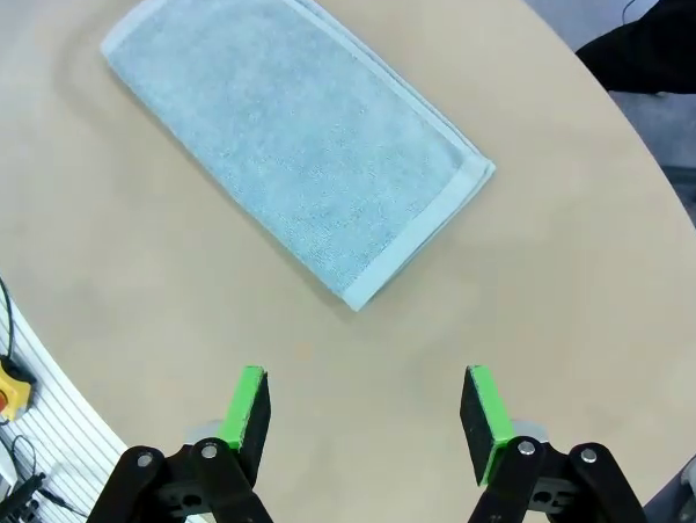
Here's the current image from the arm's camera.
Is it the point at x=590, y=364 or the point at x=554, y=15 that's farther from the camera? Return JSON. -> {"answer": "point at x=554, y=15"}
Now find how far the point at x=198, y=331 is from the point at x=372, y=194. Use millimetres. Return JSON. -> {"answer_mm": 197}
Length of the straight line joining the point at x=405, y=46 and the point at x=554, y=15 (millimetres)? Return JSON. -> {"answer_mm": 1214}
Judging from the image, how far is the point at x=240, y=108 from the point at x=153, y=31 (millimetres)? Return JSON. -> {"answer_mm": 135}
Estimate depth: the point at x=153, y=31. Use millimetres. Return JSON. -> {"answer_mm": 339}
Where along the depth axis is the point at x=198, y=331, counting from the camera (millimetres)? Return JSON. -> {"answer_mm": 363}
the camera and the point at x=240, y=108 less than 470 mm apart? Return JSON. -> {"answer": true}
